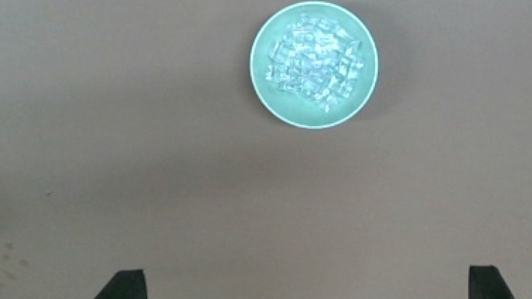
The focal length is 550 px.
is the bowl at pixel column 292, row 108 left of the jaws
Yes.

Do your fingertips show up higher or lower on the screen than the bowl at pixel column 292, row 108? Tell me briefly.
The fingertips are lower in the photo.

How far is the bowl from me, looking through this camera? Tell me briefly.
Roughly 0.598 metres.

